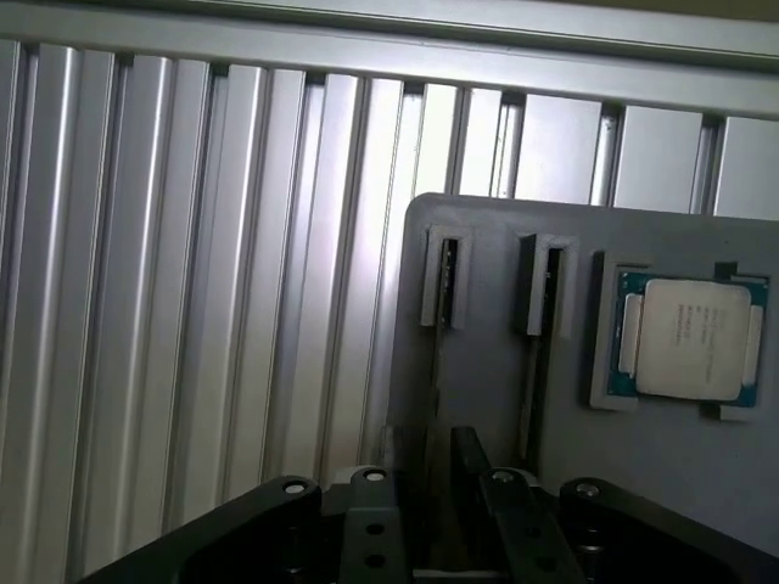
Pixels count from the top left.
For the square silver processor chip @ x=694, y=333, the width is 0.038 metres.
The scene depth at the square silver processor chip @ x=694, y=333 is 0.169 metres.
